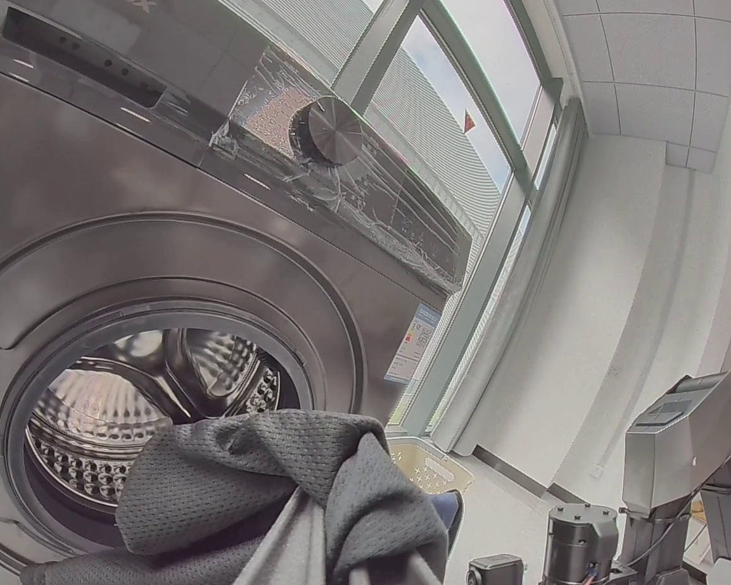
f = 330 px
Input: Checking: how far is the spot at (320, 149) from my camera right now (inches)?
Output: ~9.7 inches
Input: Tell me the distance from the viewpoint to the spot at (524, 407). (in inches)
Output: ~86.1 inches
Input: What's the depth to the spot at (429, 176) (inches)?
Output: ~61.1 inches
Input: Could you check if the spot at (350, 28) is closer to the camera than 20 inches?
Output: no
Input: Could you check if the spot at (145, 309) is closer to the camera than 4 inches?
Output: no
